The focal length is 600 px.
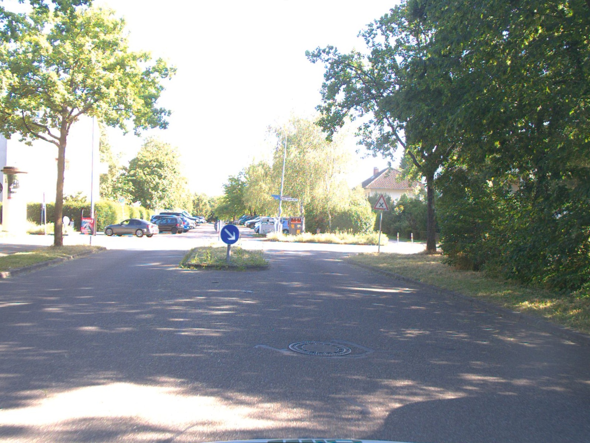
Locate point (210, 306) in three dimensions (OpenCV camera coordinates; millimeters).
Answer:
(-1483, 1420, 10366)

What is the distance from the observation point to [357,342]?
7881mm

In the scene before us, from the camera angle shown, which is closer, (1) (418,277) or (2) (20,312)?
(2) (20,312)

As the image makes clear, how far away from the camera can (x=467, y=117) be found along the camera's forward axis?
450 inches

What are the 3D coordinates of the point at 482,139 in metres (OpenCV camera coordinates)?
(3.92, -1.63, 12.54)

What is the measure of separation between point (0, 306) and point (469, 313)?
27.3 feet

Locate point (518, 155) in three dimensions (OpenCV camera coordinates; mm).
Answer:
(4785, -1340, 12828)

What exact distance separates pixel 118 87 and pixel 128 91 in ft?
2.00

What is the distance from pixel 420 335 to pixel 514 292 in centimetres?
530

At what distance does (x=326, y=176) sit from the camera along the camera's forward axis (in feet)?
168

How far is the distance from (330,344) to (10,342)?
3981 mm

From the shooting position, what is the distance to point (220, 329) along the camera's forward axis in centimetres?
826

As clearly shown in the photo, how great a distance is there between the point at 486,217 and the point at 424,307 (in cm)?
561

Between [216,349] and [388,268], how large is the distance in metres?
13.2

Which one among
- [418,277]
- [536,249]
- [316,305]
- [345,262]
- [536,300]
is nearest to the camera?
[316,305]

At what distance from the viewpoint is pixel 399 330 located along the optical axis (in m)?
8.72

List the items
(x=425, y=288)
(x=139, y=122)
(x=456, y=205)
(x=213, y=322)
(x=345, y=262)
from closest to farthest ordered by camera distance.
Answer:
(x=213, y=322) → (x=425, y=288) → (x=456, y=205) → (x=345, y=262) → (x=139, y=122)

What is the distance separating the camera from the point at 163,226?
48548 mm

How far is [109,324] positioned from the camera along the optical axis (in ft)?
28.2

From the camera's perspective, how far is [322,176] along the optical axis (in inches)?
1991

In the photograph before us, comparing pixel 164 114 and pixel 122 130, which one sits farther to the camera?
pixel 122 130

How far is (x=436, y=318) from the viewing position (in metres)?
10.1

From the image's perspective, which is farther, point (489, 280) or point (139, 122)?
point (139, 122)
